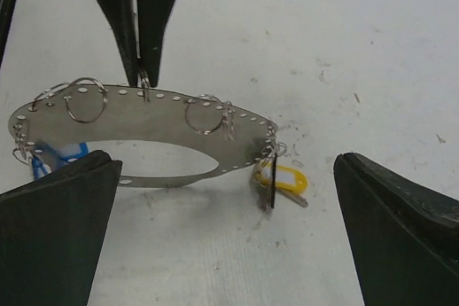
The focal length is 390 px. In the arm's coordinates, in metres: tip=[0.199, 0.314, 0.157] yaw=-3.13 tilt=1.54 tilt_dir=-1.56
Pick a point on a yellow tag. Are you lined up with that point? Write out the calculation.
Yellow tag: at (291, 181)
Going straight down, the gripper lands at: (193, 276)
Error right in the image ≈ 0.078 m
Error up in the image ≈ 0.079 m
Image right, in the arm's axes = (cos(yaw), sin(yaw)) = (cos(-3.13), sin(-3.13)) = (-1.000, -0.012)
Image up, in the arm's axes = (-sin(yaw), cos(yaw)) = (0.012, -1.000)
Move = error right × image right + error up × image up = 0.078 × (-1.000, -0.012) + 0.079 × (0.012, -1.000) = (-0.077, -0.080) m
Goal = tip + move = (0.199, 0.314) + (-0.077, -0.080) = (0.122, 0.234) m
Distance to move = √((-0.077)² + (-0.080)²) = 0.111 m
Lined up (within 0.02 m)? 0.111 ≥ 0.02, so no
